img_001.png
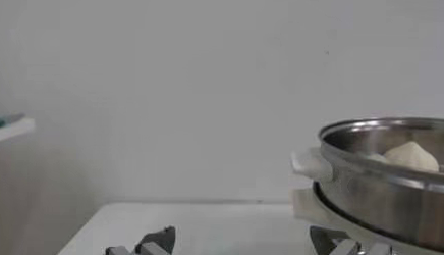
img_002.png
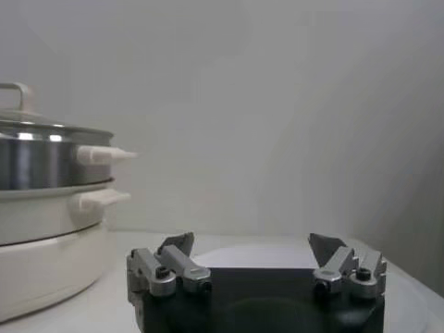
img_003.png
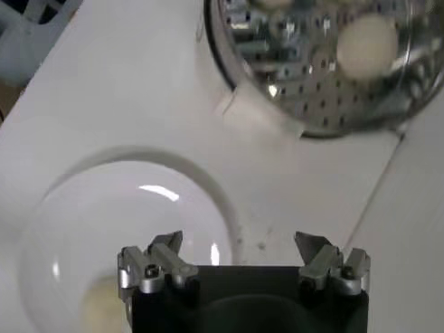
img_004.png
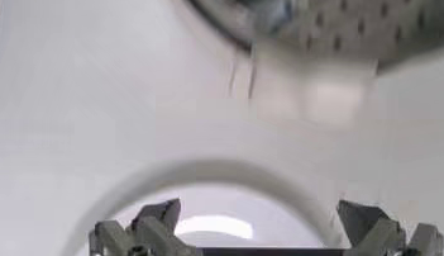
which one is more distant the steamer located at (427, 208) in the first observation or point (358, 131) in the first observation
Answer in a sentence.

Seen from the camera, of the steamer located at (427, 208) in the first observation and point (358, 131) in the first observation the further one is point (358, 131) in the first observation.

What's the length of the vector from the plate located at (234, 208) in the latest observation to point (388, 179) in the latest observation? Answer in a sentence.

From the plate located at (234, 208) in the latest observation to point (388, 179) in the latest observation it is 0.189 m.

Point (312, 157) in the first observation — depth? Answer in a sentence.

Measured from the camera, point (312, 157) in the first observation is 0.404 m away.

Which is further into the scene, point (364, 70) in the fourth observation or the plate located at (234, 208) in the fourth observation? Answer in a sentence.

Between point (364, 70) in the fourth observation and the plate located at (234, 208) in the fourth observation, the more distant from the lens is the plate located at (234, 208) in the fourth observation.

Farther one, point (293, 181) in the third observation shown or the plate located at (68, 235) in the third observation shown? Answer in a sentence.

When point (293, 181) in the third observation shown and the plate located at (68, 235) in the third observation shown are compared by camera distance, the farther is point (293, 181) in the third observation shown.

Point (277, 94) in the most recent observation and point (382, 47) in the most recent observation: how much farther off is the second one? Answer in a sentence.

The range offset of point (382, 47) in the most recent observation beyond point (277, 94) in the most recent observation is 0.057 m.

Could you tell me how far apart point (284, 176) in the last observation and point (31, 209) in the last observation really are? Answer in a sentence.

Taking depth into account, point (284, 176) in the last observation and point (31, 209) in the last observation are 0.273 m apart.

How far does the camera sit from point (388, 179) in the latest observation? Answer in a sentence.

Point (388, 179) in the latest observation sits 0.482 m from the camera.

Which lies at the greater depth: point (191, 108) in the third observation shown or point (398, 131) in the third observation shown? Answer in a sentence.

Of point (191, 108) in the third observation shown and point (398, 131) in the third observation shown, the one farther from the camera is point (398, 131) in the third observation shown.

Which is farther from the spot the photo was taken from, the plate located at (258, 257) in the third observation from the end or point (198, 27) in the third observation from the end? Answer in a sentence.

Between the plate located at (258, 257) in the third observation from the end and point (198, 27) in the third observation from the end, the greater distance from the camera belongs to point (198, 27) in the third observation from the end.

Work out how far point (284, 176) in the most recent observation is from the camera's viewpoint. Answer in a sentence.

The camera is separated from point (284, 176) in the most recent observation by 0.470 m.

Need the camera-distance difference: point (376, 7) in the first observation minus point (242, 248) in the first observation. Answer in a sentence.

The distance from the camera to point (376, 7) in the first observation exceeds that to point (242, 248) in the first observation by 0.091 m.

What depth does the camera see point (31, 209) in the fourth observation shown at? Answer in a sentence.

Measured from the camera, point (31, 209) in the fourth observation shown is 0.443 m away.

